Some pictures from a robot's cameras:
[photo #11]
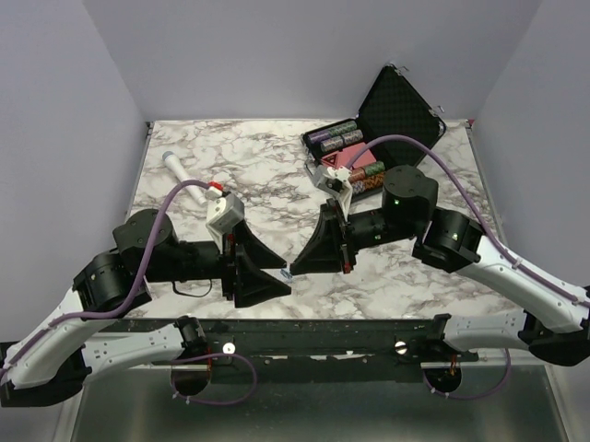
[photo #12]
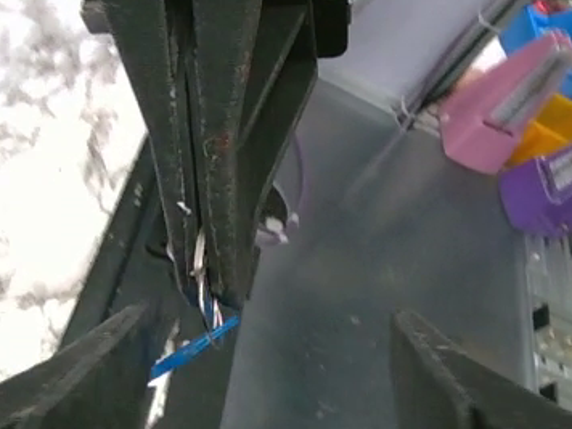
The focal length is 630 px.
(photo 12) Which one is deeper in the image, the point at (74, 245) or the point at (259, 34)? The point at (74, 245)
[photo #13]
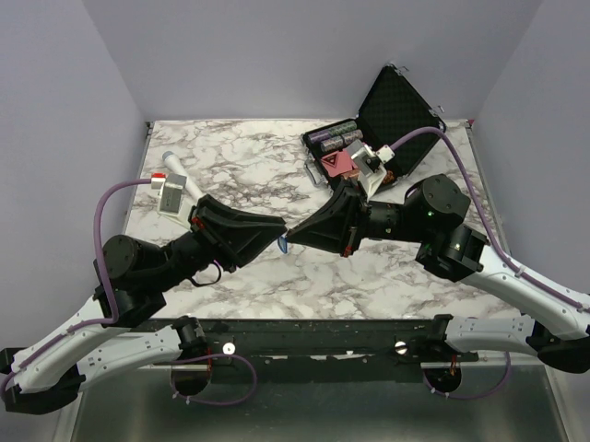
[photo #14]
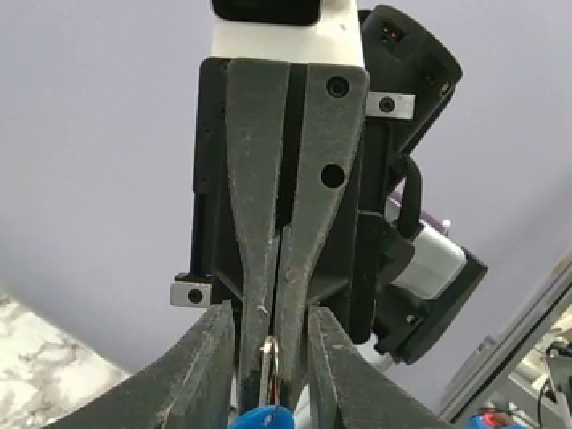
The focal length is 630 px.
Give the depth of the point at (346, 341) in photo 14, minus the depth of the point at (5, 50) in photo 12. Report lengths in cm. -54 centimetres
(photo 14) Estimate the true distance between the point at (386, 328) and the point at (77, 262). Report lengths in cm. Around 50 centimetres
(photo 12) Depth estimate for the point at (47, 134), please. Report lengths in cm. Around 63 centimetres
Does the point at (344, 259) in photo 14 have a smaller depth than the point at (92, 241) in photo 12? Yes
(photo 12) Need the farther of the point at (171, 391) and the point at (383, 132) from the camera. The point at (383, 132)
